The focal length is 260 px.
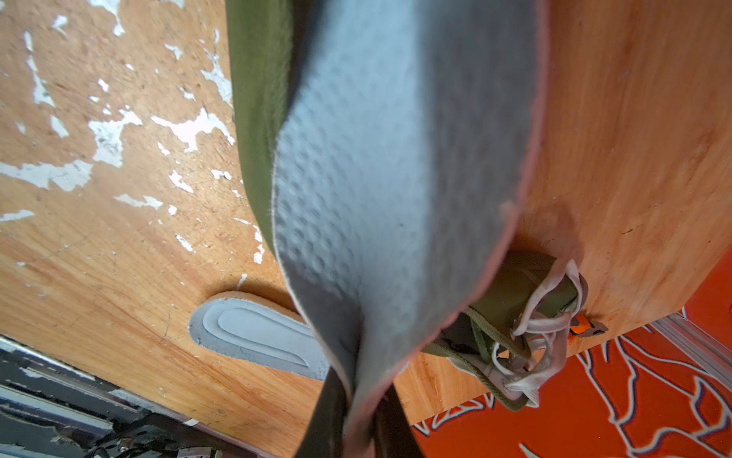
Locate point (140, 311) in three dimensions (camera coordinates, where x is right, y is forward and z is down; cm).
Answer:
(-15.9, 18.7, 6.0)

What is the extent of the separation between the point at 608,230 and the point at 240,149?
35.6cm

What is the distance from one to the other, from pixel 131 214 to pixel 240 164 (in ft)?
0.231

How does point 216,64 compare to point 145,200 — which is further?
point 145,200

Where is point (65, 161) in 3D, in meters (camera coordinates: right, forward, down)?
(-0.145, 0.127, -0.029)

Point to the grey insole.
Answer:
(396, 179)

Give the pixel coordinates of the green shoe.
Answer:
(257, 98)

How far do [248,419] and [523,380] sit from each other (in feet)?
0.991

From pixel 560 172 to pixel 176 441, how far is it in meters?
0.483

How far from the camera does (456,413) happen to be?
0.509 metres

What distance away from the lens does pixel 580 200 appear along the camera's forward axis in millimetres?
233

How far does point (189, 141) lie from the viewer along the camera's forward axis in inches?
5.31

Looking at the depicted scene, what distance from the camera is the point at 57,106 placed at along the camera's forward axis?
115 millimetres

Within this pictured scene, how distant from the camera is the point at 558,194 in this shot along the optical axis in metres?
0.222

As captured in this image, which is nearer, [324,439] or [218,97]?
[324,439]

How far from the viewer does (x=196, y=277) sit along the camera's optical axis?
182 millimetres

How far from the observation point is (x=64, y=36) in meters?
0.104

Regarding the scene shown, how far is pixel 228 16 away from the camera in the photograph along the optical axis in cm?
11.0

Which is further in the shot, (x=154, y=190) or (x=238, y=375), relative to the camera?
(x=238, y=375)
